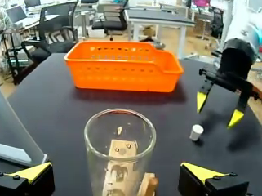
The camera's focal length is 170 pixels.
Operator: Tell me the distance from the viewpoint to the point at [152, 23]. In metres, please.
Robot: around 1.580m
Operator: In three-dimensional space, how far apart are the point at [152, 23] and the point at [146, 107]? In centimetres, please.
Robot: around 141.1cm
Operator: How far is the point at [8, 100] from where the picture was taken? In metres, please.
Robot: around 0.395m
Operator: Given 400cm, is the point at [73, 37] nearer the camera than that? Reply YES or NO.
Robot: YES
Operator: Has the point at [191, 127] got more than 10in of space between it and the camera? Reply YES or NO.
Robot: YES
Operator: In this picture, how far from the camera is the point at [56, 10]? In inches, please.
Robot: around 50.6in
